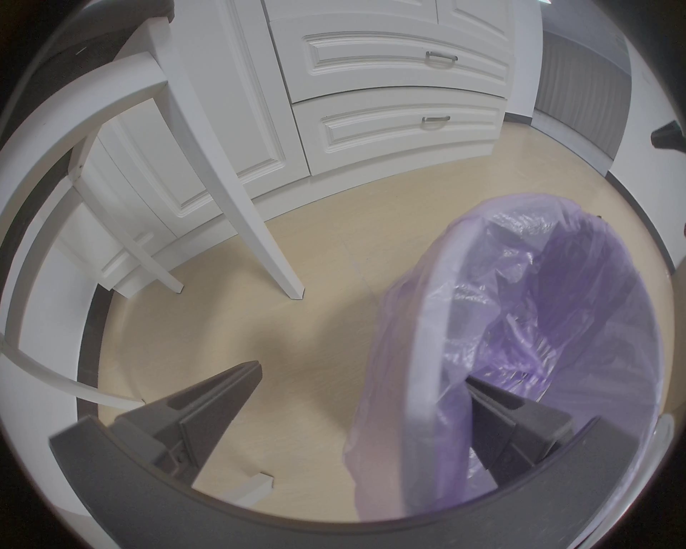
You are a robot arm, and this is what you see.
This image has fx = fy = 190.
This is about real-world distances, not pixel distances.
<question>What's the distance between the point at (235,273) and the point at (305,290)?</question>
<answer>7.7 in</answer>
<question>depth from camera for the point at (235,273)</question>
<answer>16.1 in</answer>
<question>how far is it the point at (323,227) to the point at (296,231)</question>
<answer>2.7 in</answer>
<question>Depth comparison between the point at (323,227) and the point at (325,355): which is farther?</question>
<answer>The point at (323,227)</answer>
<question>Which is further into the scene, the point at (420,165) or the point at (296,231)?</question>
<answer>The point at (420,165)</answer>
<question>closest to cam between the point at (281,436) and the point at (305,290)?</question>
<answer>The point at (281,436)</answer>
